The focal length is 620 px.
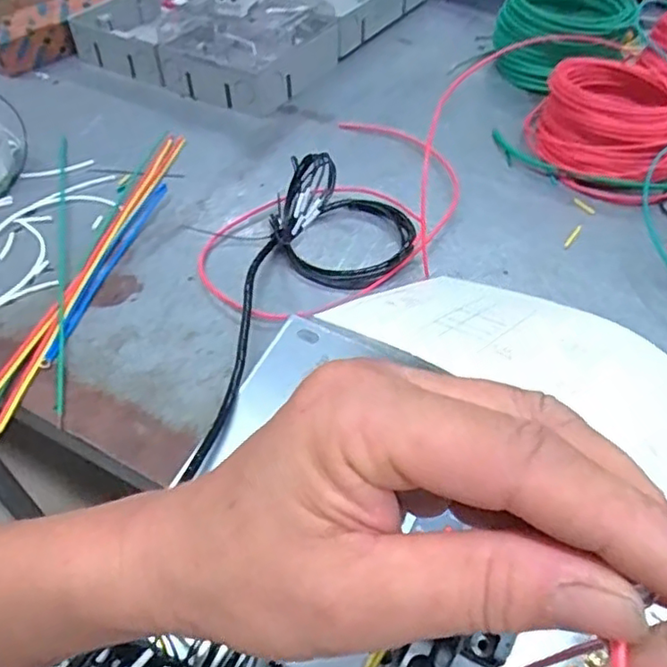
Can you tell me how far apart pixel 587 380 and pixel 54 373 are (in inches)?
16.96

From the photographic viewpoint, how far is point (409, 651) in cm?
37.7

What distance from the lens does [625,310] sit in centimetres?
58.5

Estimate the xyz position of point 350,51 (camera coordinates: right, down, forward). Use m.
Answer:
(0.026, -0.425, 0.949)

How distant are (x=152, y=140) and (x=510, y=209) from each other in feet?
1.470

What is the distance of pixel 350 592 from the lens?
145 millimetres

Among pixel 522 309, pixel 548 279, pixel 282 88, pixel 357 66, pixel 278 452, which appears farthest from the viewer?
pixel 357 66

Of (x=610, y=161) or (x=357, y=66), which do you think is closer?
(x=610, y=161)

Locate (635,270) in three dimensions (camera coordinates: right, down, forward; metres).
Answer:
(0.300, -0.062, 0.622)

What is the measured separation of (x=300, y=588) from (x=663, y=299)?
0.560 m

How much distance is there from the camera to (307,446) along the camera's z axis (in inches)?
5.96

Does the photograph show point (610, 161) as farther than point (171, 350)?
Yes

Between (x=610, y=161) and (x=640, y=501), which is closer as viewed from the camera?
(x=640, y=501)

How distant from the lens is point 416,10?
105.5 centimetres

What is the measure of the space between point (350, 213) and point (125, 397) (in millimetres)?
317

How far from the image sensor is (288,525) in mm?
151

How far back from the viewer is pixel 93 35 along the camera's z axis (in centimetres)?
90.7

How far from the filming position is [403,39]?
1.000 m

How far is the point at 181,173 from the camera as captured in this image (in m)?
0.731

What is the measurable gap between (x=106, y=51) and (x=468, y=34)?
552mm

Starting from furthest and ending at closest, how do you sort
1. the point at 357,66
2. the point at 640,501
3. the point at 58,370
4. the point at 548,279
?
the point at 357,66 > the point at 548,279 > the point at 58,370 > the point at 640,501

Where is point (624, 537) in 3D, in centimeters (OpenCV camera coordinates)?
(6.1, 4.3, 12.9)

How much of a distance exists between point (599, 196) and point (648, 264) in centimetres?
12.6
